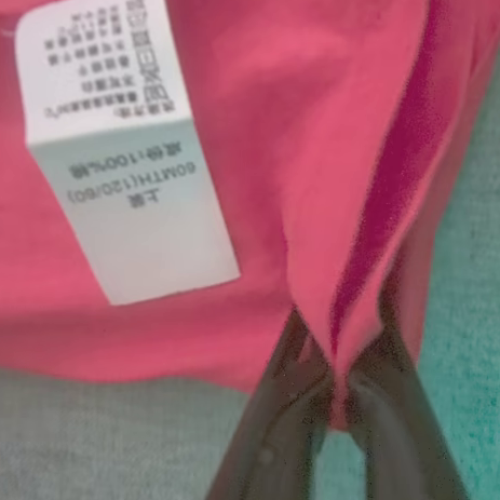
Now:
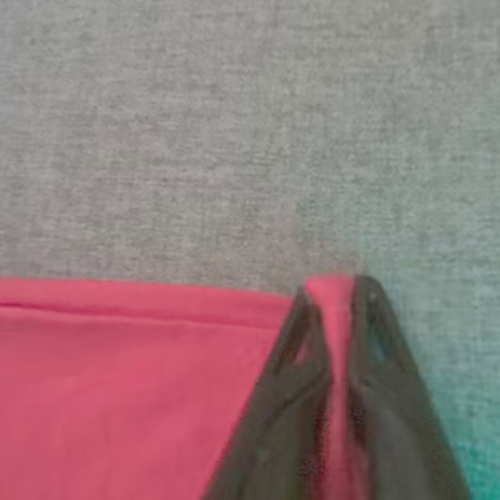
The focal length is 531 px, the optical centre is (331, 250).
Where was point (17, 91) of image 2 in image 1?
out of view
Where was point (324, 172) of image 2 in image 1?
out of view
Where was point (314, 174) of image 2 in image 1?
out of view
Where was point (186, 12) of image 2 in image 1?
out of view
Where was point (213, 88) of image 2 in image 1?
out of view
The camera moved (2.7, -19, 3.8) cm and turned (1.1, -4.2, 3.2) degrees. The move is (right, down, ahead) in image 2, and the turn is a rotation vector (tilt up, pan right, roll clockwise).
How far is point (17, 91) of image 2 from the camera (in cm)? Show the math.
Same point in image 1: out of view, so can't triangulate
Depth by eye ≈ 12.7 cm
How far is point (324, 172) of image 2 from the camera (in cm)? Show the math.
Same point in image 1: out of view, so can't triangulate
Depth by eye ≈ 10.6 cm
